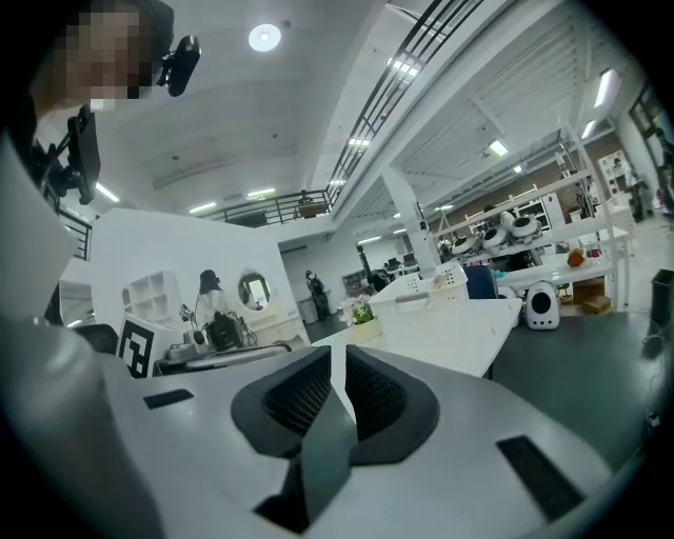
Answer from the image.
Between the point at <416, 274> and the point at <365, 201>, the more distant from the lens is the point at <365, 201>.
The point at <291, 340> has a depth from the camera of 1.85 metres.
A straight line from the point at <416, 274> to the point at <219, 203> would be 8.24 metres long.
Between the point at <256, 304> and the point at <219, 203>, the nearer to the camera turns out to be the point at <256, 304>.
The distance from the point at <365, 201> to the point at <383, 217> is 2.21 metres.
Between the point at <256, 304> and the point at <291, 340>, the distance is 0.74 metres.
